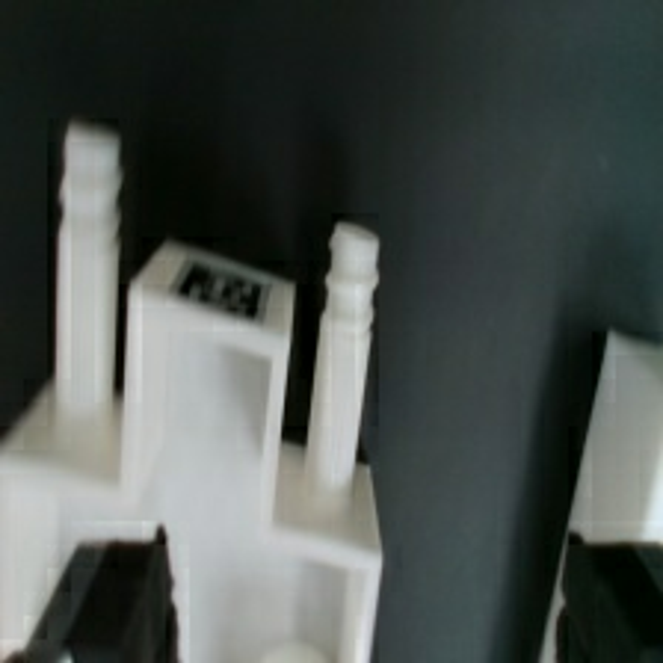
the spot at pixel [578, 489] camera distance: 16 centimetres
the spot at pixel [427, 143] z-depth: 14 centimetres
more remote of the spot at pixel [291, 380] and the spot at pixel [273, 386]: the spot at pixel [291, 380]
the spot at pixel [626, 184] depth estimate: 15 centimetres
